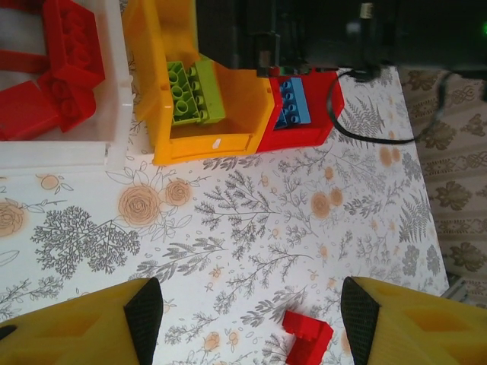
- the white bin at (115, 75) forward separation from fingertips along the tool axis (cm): 16.0
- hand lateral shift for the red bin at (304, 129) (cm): right: 7.2
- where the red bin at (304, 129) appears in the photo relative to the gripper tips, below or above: above
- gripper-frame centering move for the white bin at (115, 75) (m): left: 0.099; up: 0.048
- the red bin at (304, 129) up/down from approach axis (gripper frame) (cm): down: 3.2
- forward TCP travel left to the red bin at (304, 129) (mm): 300
